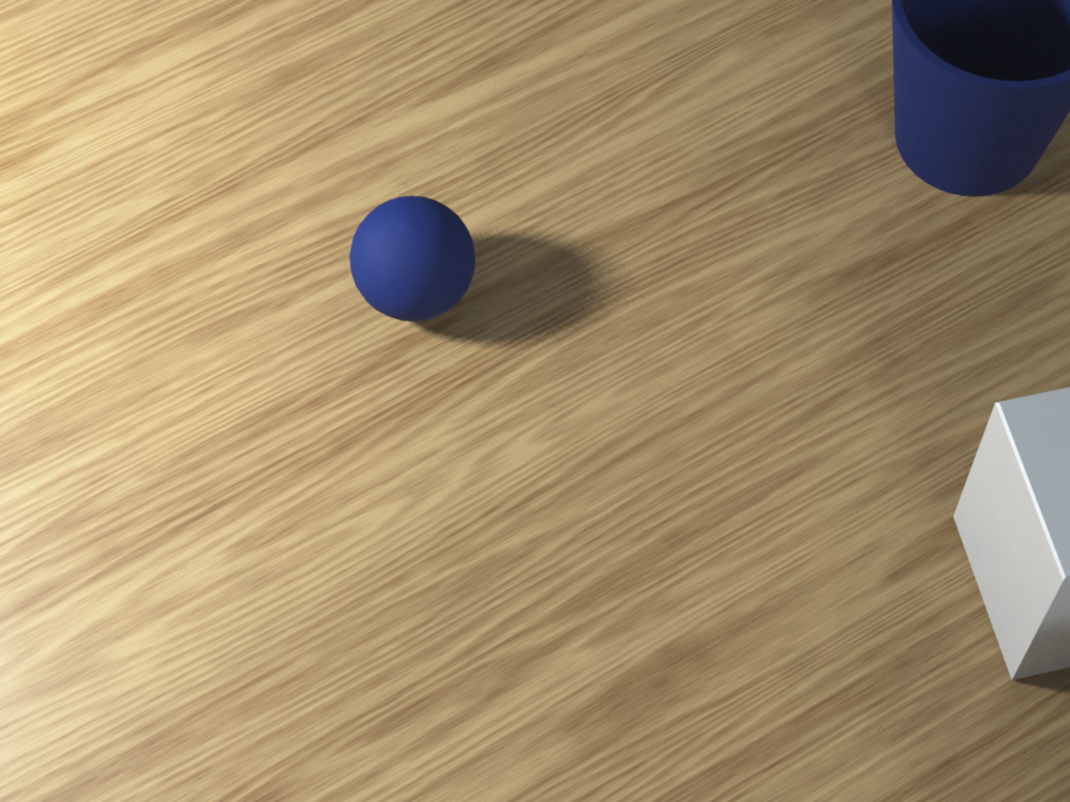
Estimate the true distance between the spot at (x=1054, y=105) and the spot at (x=954, y=519). [cm] Leave out the unit. 14.0
Compute the norm of the vector from the spot at (x=63, y=265) to the ball at (x=412, y=258). [cm] Leave out the unit. 13.6
How far into the scene is the ball at (x=412, y=258), counting from the camera (cm)? Leave out the unit. 65.2
How far back from the lens is the spot at (x=954, y=519) (cm)? Leave out the unit. 64.5
Tell me if the spot at (x=4, y=201) is nearer to the camera than 100 centimetres. Answer yes or no. Yes
Determine the additional camera distance of the spot at (x=889, y=43) over the spot at (x=970, y=484). [cm] Leave out the unit. 12.2
Distance between the spot at (x=970, y=484) and the spot at (x=432, y=241) please
[cm] Leave out the unit. 19.1
How far is the spot at (x=432, y=241) from where the picture was taken (cm)? Leave out the unit. 65.4
